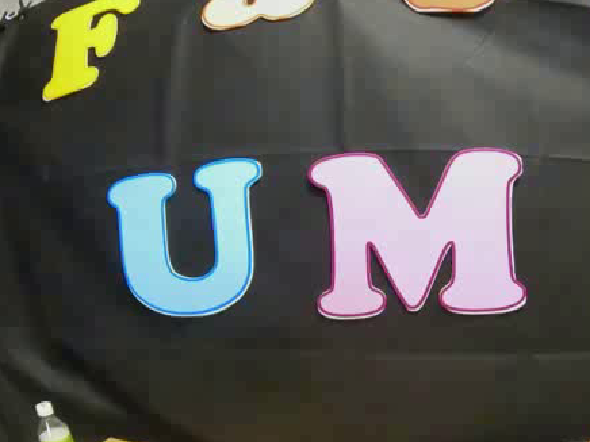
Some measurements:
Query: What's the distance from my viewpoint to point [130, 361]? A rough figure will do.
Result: approximately 86 cm
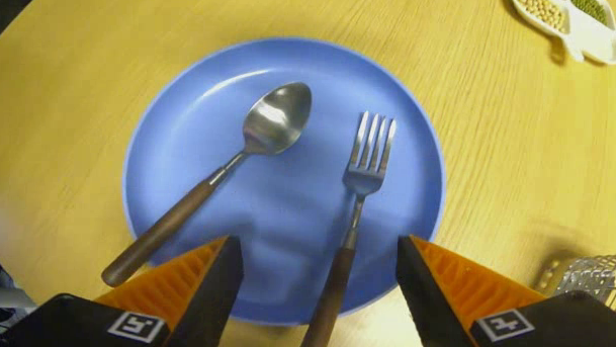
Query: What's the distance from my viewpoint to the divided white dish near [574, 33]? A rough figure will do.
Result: approximately 23 cm
